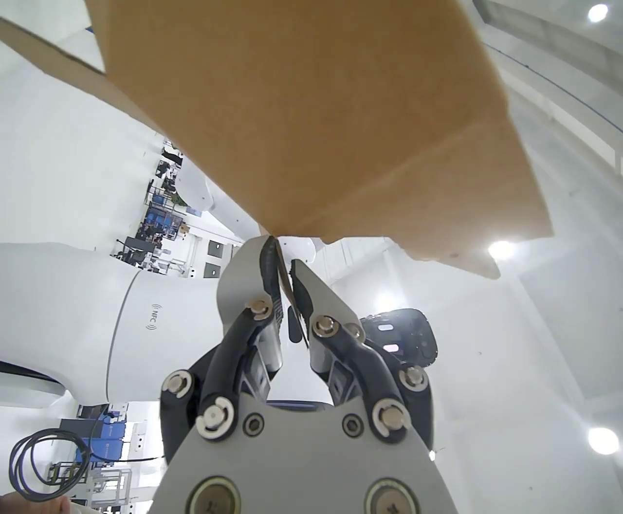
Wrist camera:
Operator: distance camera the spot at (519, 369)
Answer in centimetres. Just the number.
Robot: 303
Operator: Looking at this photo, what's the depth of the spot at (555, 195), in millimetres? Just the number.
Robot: 3358
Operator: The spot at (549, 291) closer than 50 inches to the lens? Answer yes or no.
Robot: No
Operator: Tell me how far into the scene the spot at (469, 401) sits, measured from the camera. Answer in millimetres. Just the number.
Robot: 3328
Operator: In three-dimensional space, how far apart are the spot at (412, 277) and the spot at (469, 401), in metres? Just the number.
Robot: 2.42
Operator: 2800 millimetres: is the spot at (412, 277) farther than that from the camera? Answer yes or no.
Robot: Yes
